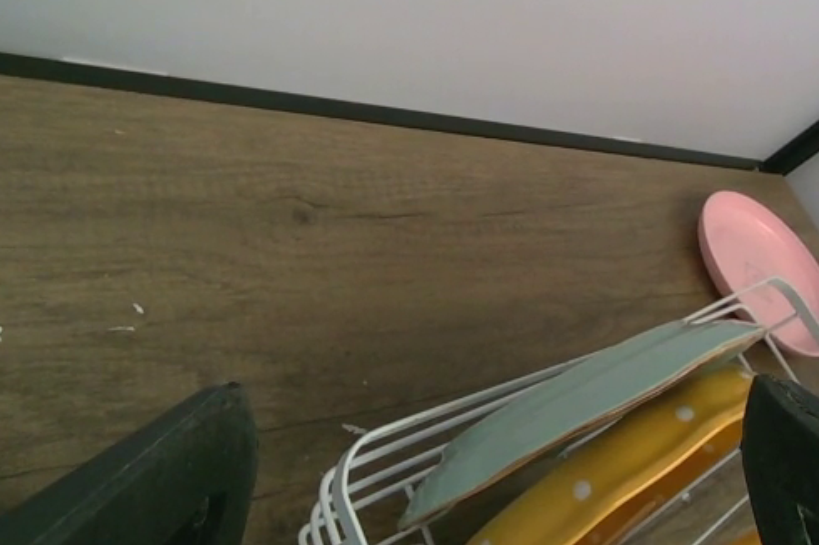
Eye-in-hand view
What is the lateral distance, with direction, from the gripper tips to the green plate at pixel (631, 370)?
My estimate is 52mm right.
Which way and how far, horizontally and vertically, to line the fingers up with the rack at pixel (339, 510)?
Go 57mm left and 134mm down.
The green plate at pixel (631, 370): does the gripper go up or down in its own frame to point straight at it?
The gripper should go down.
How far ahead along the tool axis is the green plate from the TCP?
Still 126mm.
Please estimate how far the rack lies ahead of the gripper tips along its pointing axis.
About 91mm, forward only.
